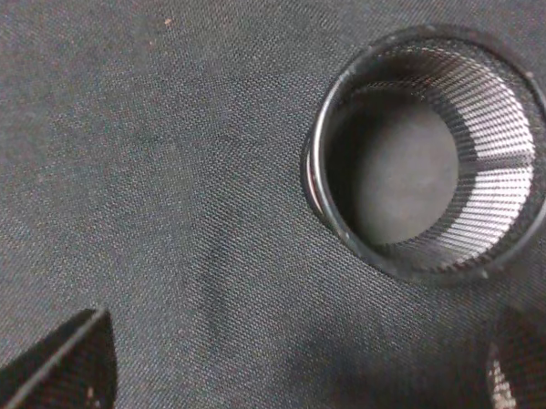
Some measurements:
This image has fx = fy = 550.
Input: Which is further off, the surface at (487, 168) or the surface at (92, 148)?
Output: The surface at (92, 148).
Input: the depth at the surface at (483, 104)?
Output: 219 millimeters.
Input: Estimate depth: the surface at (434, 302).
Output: 272 millimeters.
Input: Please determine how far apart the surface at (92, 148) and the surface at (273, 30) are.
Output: 105 millimeters.
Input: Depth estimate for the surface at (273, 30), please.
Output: 274 millimeters.
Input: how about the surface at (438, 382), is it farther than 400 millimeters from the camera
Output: No.
